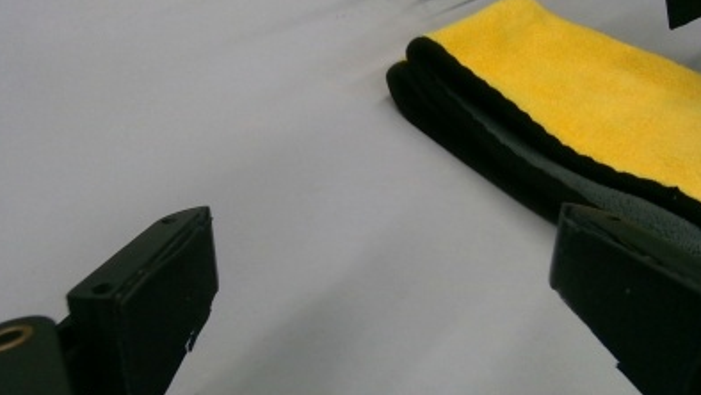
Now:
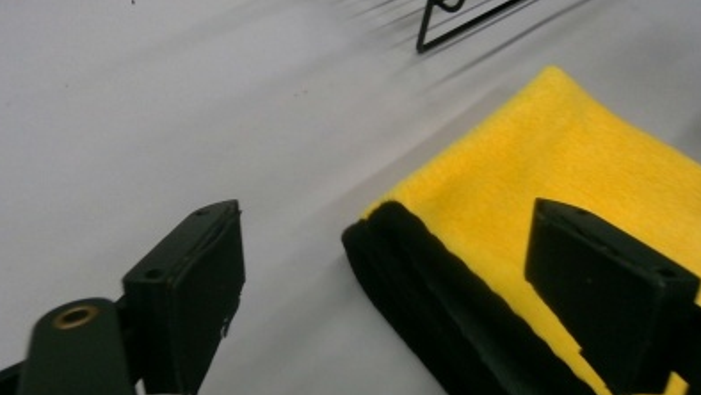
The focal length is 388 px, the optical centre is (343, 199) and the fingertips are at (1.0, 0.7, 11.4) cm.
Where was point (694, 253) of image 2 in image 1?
[621, 87]
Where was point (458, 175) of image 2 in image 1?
[461, 35]
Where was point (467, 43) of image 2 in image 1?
out of view
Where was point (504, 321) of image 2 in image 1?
[514, 115]
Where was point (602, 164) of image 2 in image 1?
[557, 41]
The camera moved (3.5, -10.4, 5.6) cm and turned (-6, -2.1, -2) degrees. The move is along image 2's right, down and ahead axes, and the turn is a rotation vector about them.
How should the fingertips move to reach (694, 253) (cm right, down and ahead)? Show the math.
In image 1: (621, 87)
Lens distortion: small
With the camera's turn undone = (621, 87) rotated by (6, 2.1, 2) degrees = (659, 48)
Shift in y = 48 − 253 = -205 px
Pixels from centre = 48 − 199 = -151 px
Depth = (focal length × move down − pixels from centre × move ahead) ÷ shift = (388 × (-10.4) − (-151) × 5.6) ÷ (-205) = (-4035.2 − (-845.6)) ÷ (-205) = -3189.6 ÷ (-205) = 15.6 cm
Right of the camera ≈ 14.3 cm
Down from the camera ≈ 2.2 cm
Offset = (right, down, depth) − fingertips = (14.3, 2.2, 15.6) − (1.0, 0.7, 11.4) = (13.3, 1.5, 4.2) cm
Is that point where the fingertips would close? no
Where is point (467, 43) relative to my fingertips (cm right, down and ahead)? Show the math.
In image 1: out of view, so can't triangulate
Estimated depth ≈ 24.4 cm
Right of the camera = (x − centre x) × depth ÷ focal length = (467 − 343) × 24.4 ÷ 388 = 7.8 cm
Down from the camera = (y − centre y) × depth ÷ focal length = (43 − 199) × 24.4 ÷ 388 = -9.8 cm
Offset = (right, down, depth) − fingertips = (7.8, -9.8, 24.4) − (1.0, 0.7, 11.4) = (6.8, -10.5, 13.0) cm
Is that point where the fingertips would close? no
